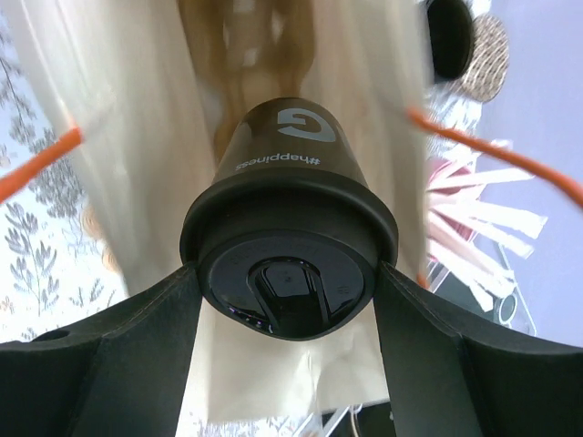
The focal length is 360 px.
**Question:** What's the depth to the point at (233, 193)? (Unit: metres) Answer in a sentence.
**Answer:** The camera sees the point at (233, 193) at a depth of 0.126 metres.

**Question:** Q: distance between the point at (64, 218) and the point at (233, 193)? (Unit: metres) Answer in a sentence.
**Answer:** The direct distance between the point at (64, 218) and the point at (233, 193) works out to 0.277 metres.

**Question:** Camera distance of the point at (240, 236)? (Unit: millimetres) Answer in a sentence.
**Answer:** Measured from the camera, the point at (240, 236) is 118 millimetres away.

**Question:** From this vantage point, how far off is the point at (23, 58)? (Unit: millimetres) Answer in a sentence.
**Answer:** The range from the camera to the point at (23, 58) is 293 millimetres.

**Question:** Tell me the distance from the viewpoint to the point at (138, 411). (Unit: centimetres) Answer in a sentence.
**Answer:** The point at (138, 411) appears at a camera distance of 8.4 centimetres.

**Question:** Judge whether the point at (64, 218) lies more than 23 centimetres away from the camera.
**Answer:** Yes.

